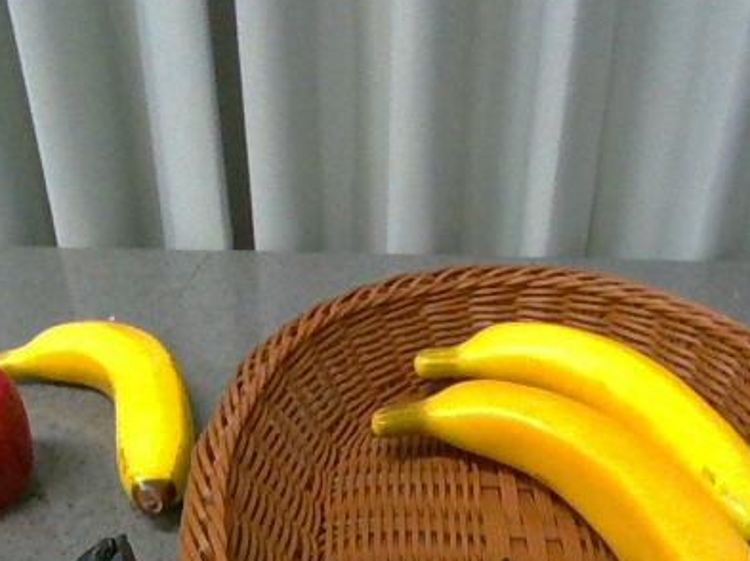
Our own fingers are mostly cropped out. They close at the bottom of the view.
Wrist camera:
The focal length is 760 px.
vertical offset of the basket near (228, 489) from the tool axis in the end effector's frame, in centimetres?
down: 9.7

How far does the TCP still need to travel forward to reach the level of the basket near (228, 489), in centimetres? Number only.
13.7

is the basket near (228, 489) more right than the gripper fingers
nope

